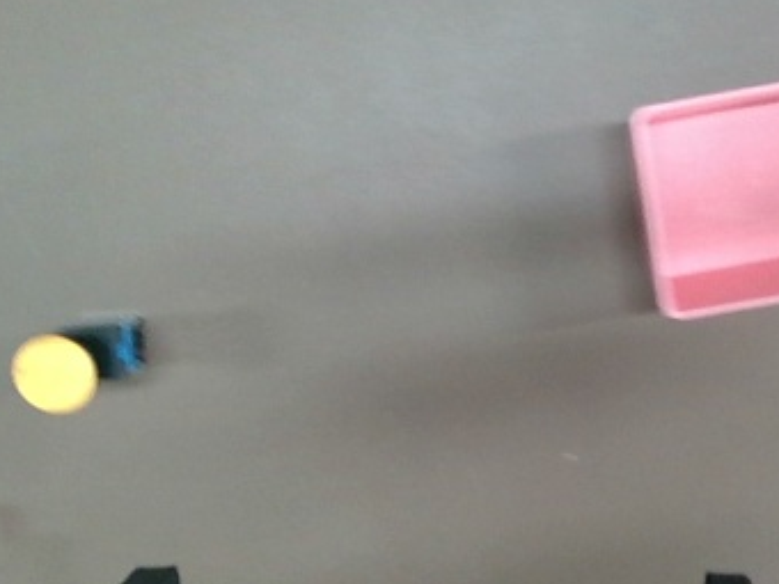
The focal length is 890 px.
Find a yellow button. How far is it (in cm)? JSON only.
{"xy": [53, 372], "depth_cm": 43.9}
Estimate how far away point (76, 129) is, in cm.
50.0
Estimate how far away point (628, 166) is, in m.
0.512
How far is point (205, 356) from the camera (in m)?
0.520
